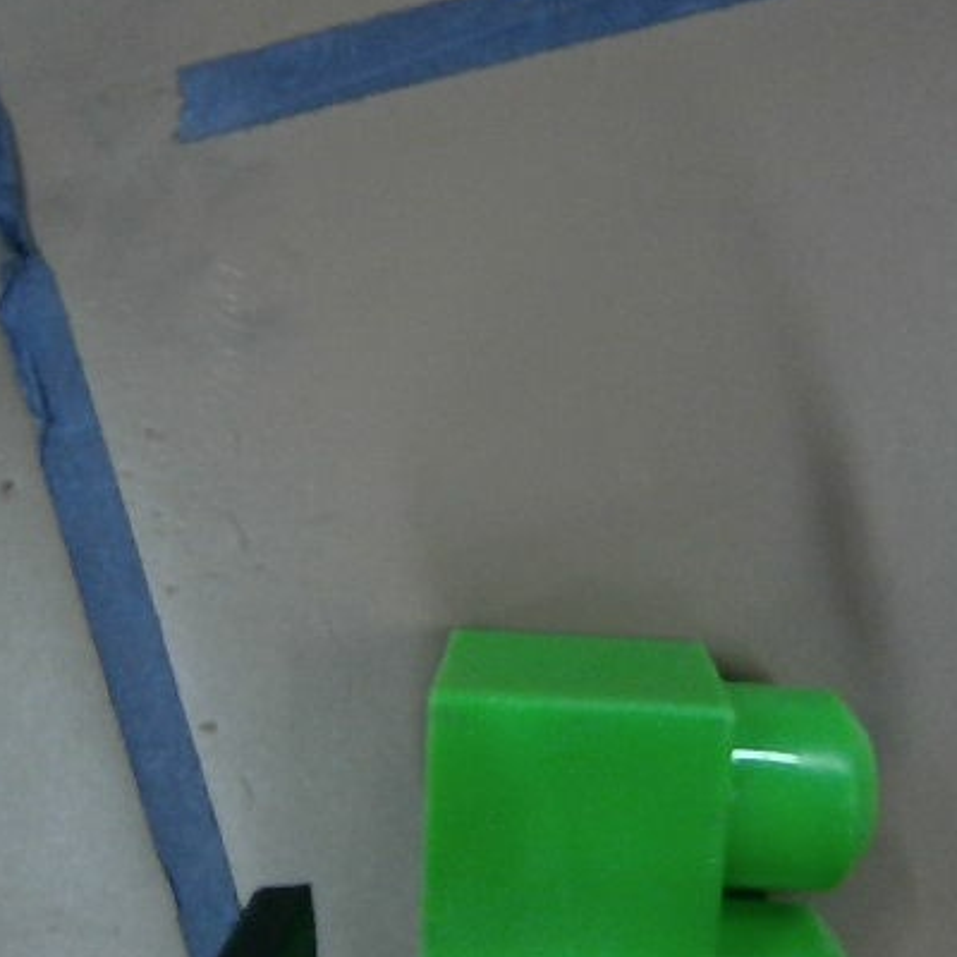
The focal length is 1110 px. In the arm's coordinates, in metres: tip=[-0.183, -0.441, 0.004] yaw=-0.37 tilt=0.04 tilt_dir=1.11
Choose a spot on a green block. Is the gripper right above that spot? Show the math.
Green block: pixel (618, 785)
Spot straight below the gripper: (649, 905)
Offset right in the picture ~ -0.006 m
Offset up in the picture ~ 0.026 m
Picture right, in the arm's axes = (cos(yaw), sin(yaw)) = (cos(-0.37), sin(-0.37)) = (0.932, -0.362)
Picture up, in the arm's axes = (-sin(yaw), cos(yaw)) = (0.362, 0.932)
Move = offset right * picture right + offset up * picture up = -0.006 * (0.932, -0.362) + 0.026 * (0.362, 0.932) = (0.004, 0.026) m
New position = tip + move = (-0.183, -0.441) + (0.004, 0.026) = (-0.179, -0.415) m
Length of the move = sqrt(0.004**2 + 0.026**2) = 0.026 m
Lined up (within 0.02 m)? 0.026 >= 0.02, so no
